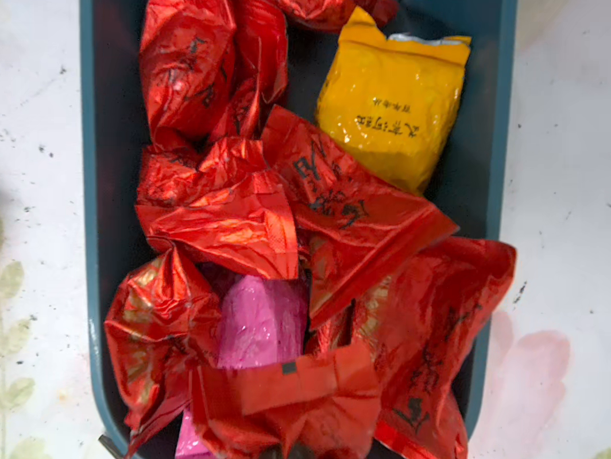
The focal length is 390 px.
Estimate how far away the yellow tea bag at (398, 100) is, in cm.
16.9
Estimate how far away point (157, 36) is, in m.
0.173
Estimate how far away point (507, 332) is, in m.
0.223
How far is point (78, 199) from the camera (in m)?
0.229
